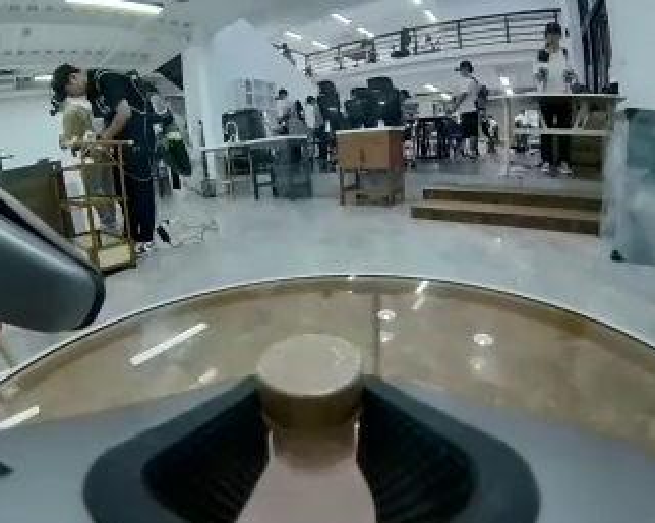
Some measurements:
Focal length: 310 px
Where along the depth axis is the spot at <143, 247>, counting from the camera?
Approximately 193.2 centimeters
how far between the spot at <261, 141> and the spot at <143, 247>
Approximately 205.9 centimeters
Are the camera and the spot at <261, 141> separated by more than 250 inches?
Nope
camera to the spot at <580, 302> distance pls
Approximately 102.8 centimeters
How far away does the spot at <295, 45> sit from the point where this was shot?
Approximately 415.5 centimeters
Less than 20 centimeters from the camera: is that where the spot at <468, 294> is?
Nope
